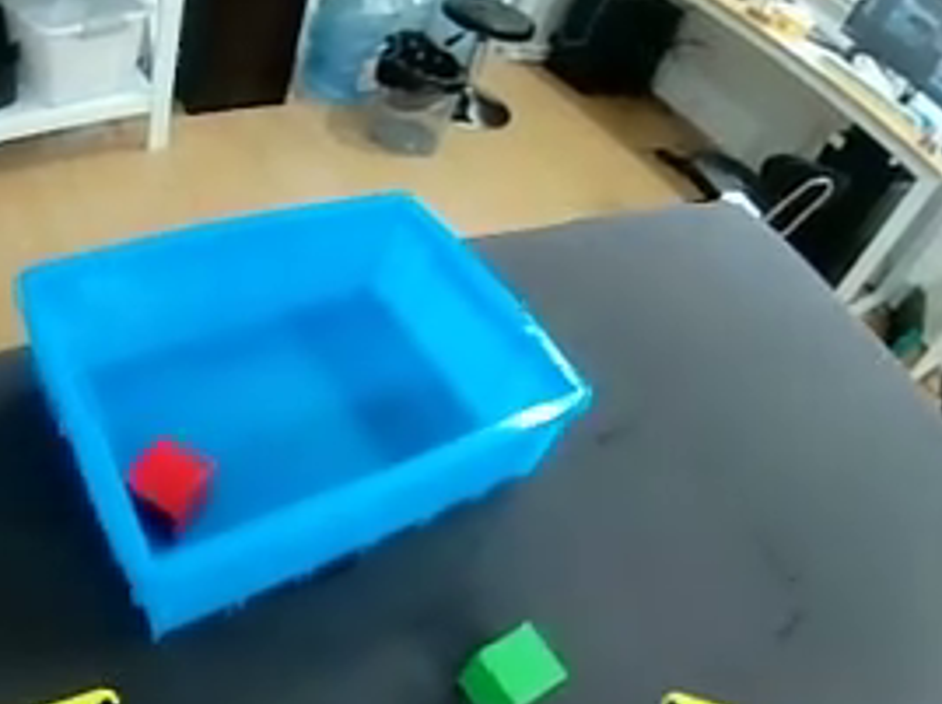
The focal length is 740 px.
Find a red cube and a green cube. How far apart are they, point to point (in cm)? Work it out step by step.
Red cube: pixel (169, 474), depth ~ 30.1 cm
Green cube: pixel (513, 667), depth ~ 29.2 cm
Gap in the image plane ~ 16.4 cm
Depth gap = 30.1 - 29.2 = 0.9 cm
Straight-line distance = sqrt(gap in the image plane**2 + depth gap**2) = sqrt(16.4**2 + 0.9**2) = 16.4 cm
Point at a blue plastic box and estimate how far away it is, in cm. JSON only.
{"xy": [365, 383], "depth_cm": 40.4}
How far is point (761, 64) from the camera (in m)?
2.32
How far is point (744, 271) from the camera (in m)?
0.62
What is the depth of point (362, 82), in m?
2.01
